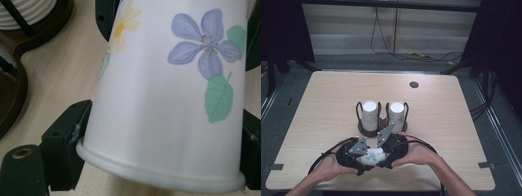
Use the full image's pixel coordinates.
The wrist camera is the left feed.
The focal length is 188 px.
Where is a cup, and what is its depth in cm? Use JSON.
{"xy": [158, 95], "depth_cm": 4.9}
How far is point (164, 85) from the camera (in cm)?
5.0
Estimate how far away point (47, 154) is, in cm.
5.9
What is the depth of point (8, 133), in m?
0.14
